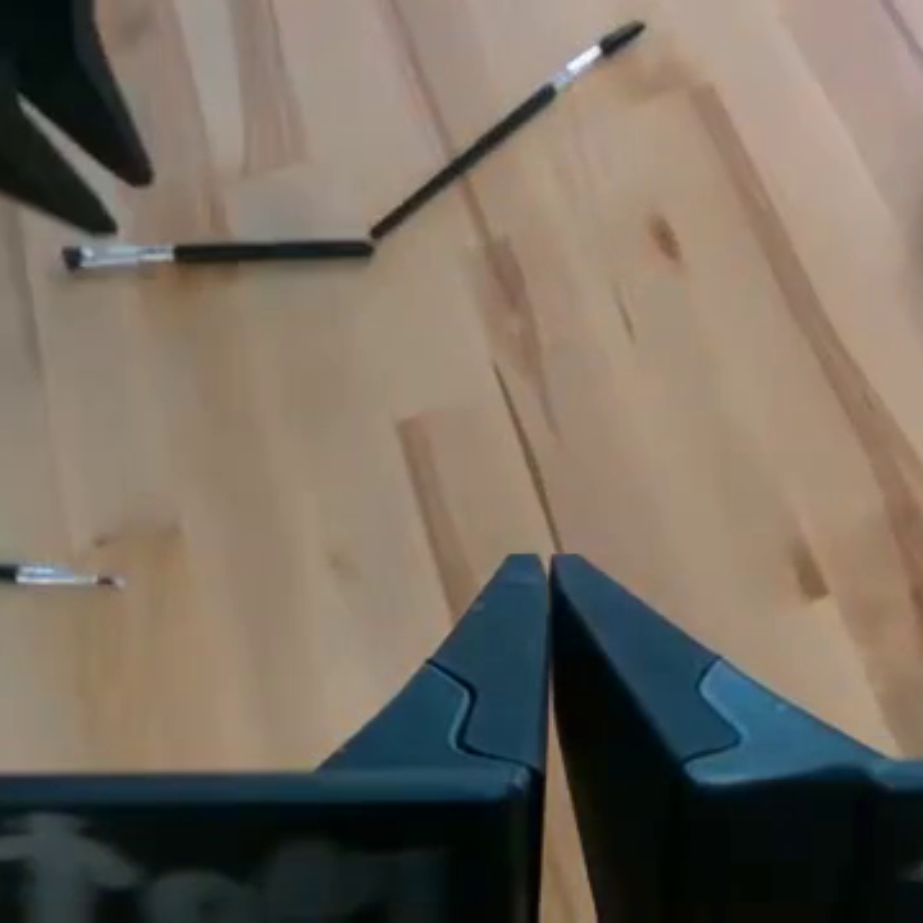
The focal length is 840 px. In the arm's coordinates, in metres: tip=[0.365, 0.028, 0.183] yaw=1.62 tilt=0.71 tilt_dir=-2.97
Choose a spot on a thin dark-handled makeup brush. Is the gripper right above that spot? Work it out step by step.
Thin dark-handled makeup brush: pixel (619, 39)
Going straight down, the gripper lands at: (565, 691)
Offset right in the image ≈ 0.032 m
Offset up in the image ≈ 0.281 m
Image right, in the arm's axes = (cos(yaw), sin(yaw)) = (cos(1.62), sin(1.62)) = (-0.049, 0.999)
Image up, in the arm's axes = (-sin(yaw), cos(yaw)) = (-0.999, -0.049)
Move = offset right × image right + offset up × image up = 0.032 × (-0.049, 0.999) + 0.281 × (-0.999, -0.049) = (-0.282, 0.018) m
Goal = tip + move = (0.365, 0.028) + (-0.282, 0.018) = (0.083, 0.046) m
Distance to move = √((-0.282)² + 0.018²) = 0.283 m
Lined up (within 0.02 m)? 0.283 ≥ 0.02, so no
